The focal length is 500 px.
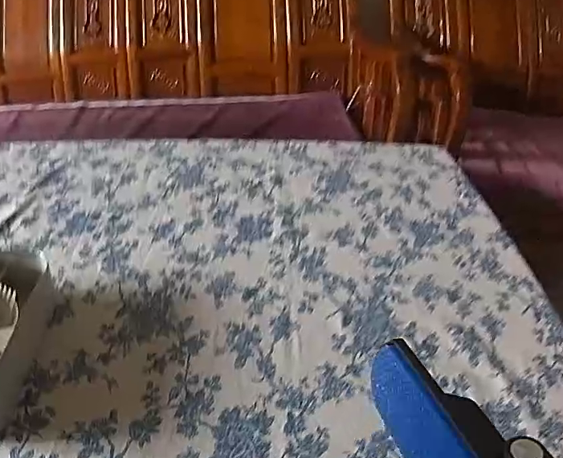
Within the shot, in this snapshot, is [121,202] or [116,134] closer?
[121,202]

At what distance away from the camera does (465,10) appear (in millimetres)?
1361

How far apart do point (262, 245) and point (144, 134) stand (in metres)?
0.69

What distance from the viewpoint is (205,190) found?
2.314 feet

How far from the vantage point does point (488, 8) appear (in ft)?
4.45

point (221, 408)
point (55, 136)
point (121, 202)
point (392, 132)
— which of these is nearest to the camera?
point (221, 408)

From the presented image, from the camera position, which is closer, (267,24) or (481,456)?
(481,456)

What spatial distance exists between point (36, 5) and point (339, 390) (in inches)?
58.24

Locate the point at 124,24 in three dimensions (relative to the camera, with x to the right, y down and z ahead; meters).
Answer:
(-0.456, -0.621, 1.349)

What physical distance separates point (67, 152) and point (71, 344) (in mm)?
483

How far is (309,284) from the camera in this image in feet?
1.77

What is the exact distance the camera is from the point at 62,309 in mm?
474

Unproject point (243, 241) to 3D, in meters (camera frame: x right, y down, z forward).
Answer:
(-0.046, 0.015, 0.602)

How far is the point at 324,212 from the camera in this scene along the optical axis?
2.198 feet

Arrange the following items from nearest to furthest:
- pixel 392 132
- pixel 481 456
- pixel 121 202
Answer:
pixel 481 456 → pixel 121 202 → pixel 392 132

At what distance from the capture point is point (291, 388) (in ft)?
1.36

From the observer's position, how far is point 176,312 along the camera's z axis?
0.49 meters

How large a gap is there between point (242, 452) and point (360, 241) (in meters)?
0.33

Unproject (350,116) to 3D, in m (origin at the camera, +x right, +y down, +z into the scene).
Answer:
(0.192, -0.297, 1.301)

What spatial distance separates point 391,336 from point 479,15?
4.200 ft

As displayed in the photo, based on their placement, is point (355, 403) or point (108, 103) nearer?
point (355, 403)

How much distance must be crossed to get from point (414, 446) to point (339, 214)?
1.887 feet

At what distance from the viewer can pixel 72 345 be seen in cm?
43.4
